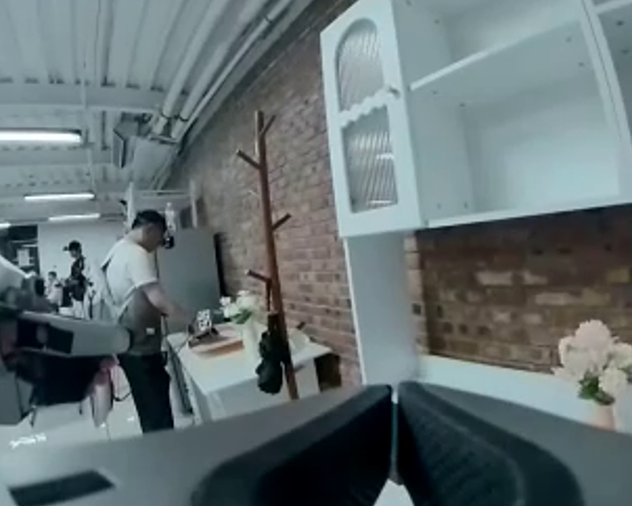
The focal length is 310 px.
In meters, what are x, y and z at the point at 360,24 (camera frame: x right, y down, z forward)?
(0.094, -0.617, 0.729)

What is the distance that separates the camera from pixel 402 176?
672 mm

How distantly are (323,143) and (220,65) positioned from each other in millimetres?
1215

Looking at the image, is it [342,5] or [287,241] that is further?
[287,241]

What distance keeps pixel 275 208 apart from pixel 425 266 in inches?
44.08

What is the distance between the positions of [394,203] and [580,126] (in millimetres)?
476

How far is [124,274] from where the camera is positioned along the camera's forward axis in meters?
1.62

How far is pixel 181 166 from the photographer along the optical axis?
403.0cm

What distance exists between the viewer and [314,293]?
5.430 ft

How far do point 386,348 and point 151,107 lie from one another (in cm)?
328.1

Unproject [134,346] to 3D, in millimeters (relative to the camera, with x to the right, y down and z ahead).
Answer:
(-977, 493, 1642)

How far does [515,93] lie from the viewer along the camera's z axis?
0.61 meters

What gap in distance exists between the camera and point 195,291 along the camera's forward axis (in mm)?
2686

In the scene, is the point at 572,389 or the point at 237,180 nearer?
the point at 572,389

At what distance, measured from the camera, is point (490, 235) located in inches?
32.34

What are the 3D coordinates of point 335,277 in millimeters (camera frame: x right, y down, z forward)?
(90, 113, 1481)

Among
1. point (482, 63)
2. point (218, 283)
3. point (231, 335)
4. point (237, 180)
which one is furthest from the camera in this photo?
point (218, 283)

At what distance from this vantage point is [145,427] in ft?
5.42

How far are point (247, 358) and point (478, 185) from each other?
1.31 metres

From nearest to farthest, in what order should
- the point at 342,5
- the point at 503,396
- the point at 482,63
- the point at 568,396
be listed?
the point at 482,63
the point at 568,396
the point at 503,396
the point at 342,5

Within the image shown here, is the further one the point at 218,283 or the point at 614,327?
the point at 218,283

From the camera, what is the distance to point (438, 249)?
0.98m

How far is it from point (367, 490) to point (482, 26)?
1.00 m
